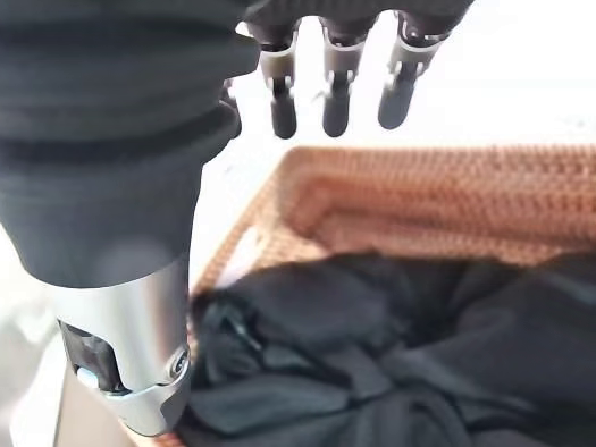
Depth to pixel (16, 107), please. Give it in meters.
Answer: ~0.045 m
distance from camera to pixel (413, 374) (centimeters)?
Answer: ~20.7 cm
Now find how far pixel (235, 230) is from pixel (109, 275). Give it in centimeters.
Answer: ~23.6 cm
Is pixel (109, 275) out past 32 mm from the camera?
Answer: Yep
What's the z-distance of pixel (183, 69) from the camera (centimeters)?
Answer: ~5.1 cm
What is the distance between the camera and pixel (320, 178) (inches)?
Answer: ~12.7 in
